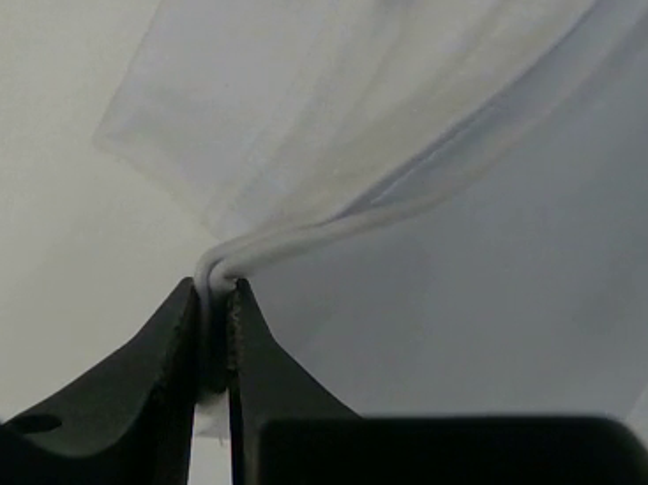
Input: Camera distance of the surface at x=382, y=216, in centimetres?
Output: Depth: 21.7 centimetres.
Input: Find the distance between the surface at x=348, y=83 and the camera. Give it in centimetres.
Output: The depth is 23.3 centimetres.
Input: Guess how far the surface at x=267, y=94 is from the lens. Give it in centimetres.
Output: 24.6 centimetres or so.
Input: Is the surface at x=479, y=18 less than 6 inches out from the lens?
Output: No.
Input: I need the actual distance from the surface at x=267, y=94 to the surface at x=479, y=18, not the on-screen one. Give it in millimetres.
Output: Approximately 77 millimetres.
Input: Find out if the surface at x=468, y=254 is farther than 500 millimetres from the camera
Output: No.
